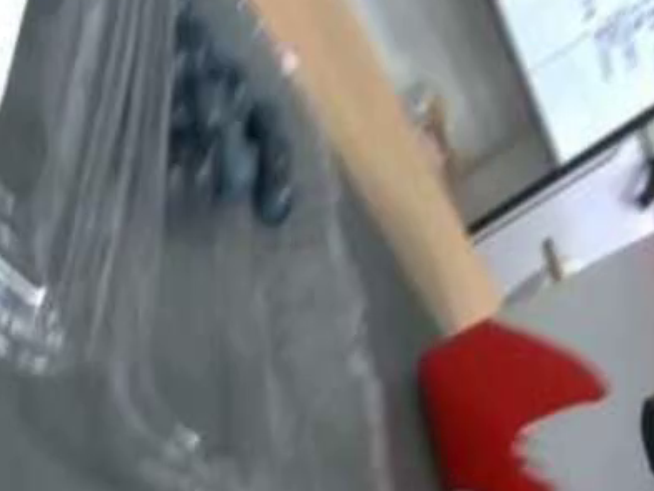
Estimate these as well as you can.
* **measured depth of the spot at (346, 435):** 361 millimeters
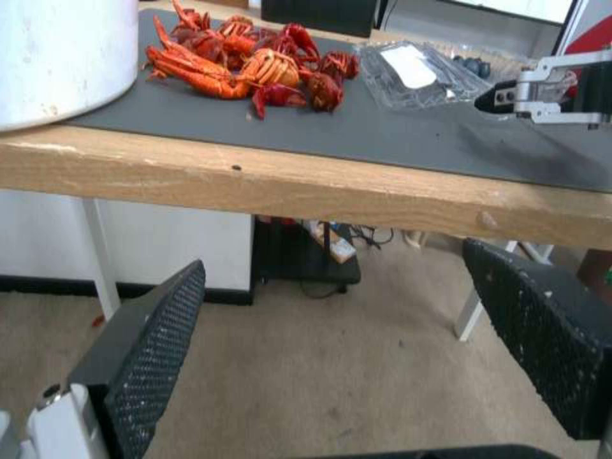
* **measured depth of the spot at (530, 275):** 84 millimeters
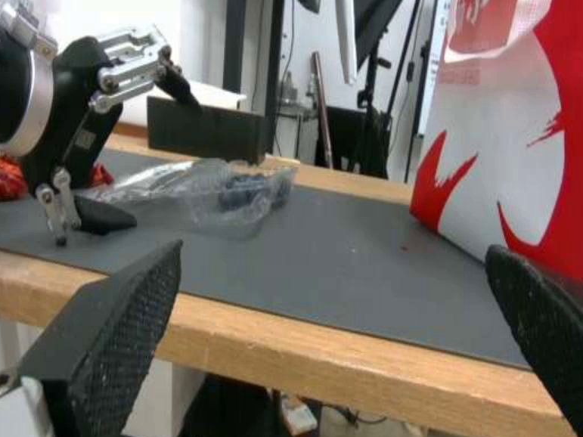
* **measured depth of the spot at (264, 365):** 219 millimeters
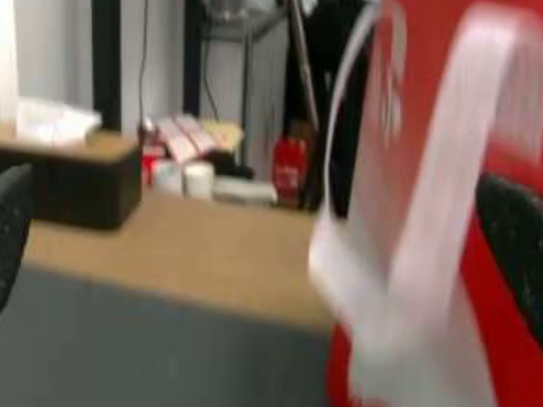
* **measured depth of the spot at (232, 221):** 741 millimeters
